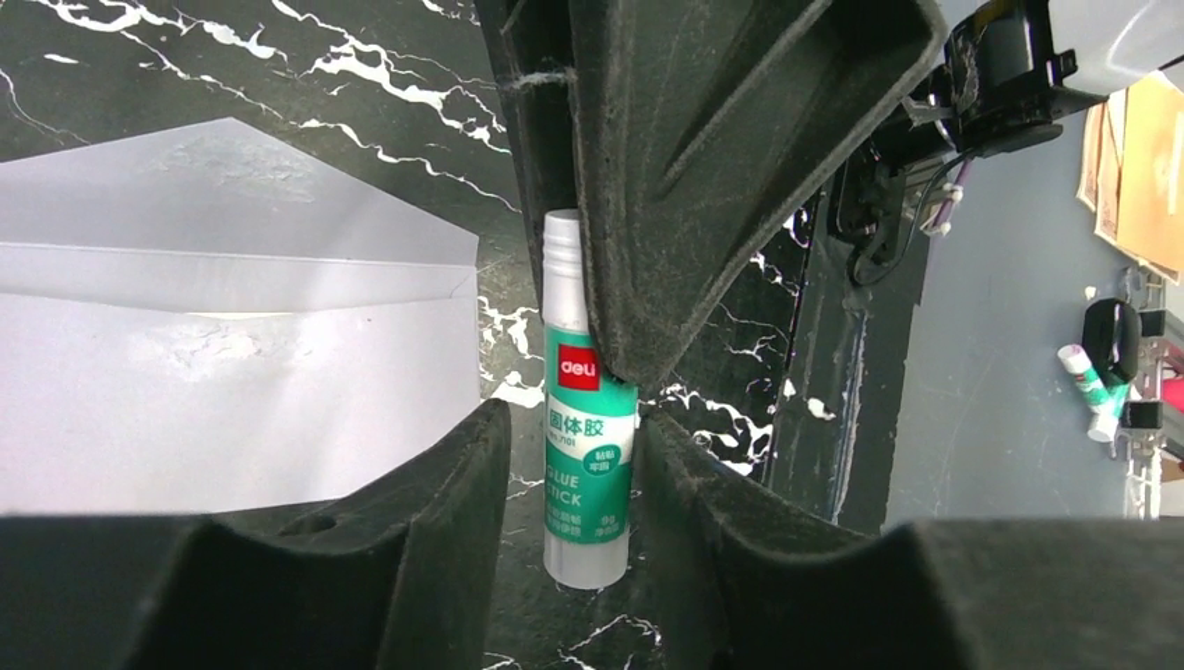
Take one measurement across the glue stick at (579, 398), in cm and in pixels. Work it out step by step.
True size ≈ 1.8 cm
Endpoints: (548, 399), (636, 398)
Apparent size = √((636 - 548)² + (399 - 398)²) = 88 px
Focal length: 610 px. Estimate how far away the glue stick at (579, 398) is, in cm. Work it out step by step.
Distance from the camera = focal length × true size / apparent size = 610 × 1.8 / 88 = 12.5 cm
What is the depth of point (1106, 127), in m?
0.679
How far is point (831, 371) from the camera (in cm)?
43.7
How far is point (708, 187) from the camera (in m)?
0.104
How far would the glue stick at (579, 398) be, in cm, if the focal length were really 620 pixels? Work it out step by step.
Distance from the camera = focal length × true size / apparent size = 620 × 1.8 / 88 = 12.7 cm
